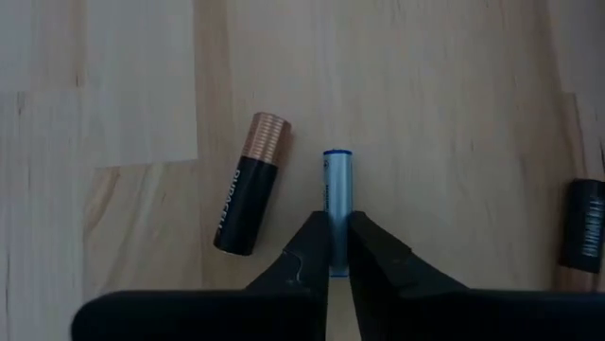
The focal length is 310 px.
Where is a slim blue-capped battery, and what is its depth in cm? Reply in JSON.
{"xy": [337, 156], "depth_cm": 10.2}
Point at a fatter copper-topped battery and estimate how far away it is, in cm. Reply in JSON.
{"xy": [266, 145], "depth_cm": 10.2}
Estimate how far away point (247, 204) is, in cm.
9.9
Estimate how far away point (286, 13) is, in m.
0.116
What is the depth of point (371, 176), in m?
0.108
